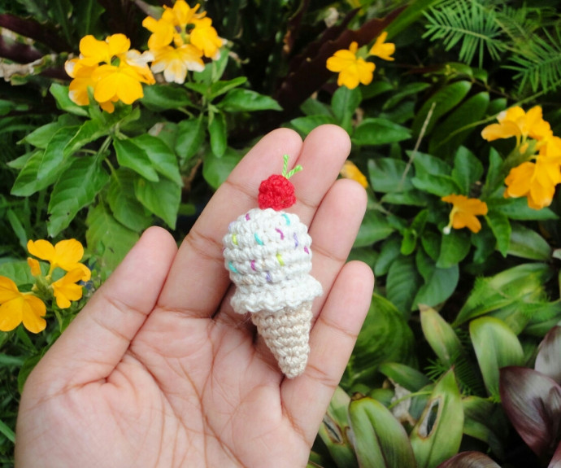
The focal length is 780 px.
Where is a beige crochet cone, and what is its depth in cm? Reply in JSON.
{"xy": [287, 335], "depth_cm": 25.1}
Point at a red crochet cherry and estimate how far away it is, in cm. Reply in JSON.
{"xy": [278, 190], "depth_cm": 25.2}
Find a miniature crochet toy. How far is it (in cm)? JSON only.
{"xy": [275, 272], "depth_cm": 24.7}
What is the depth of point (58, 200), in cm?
28.2
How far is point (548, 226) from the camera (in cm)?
34.7
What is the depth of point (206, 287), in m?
0.264
